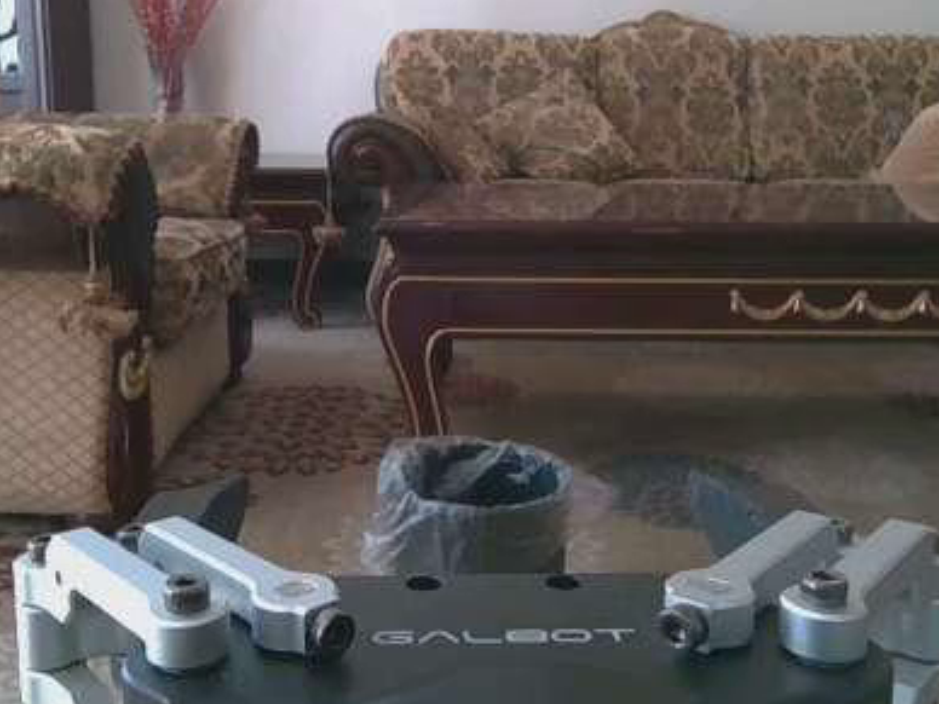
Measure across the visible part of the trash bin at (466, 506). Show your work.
Actual span ≈ 21.9 cm
Edges: (376, 506), (567, 506)
Apparent span = 567 - 376 = 191 px
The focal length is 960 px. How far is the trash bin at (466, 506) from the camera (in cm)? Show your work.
Depth = focal length × actual span / apparent span = 960 × 21.9 / 191 = 110.1 cm
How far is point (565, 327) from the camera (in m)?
1.65
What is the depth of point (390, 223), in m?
1.53
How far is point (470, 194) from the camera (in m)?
2.12
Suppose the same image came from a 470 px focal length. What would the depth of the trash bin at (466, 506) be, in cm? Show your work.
Depth = focal length × actual span / apparent span = 470 × 21.9 / 191 = 53.9 cm
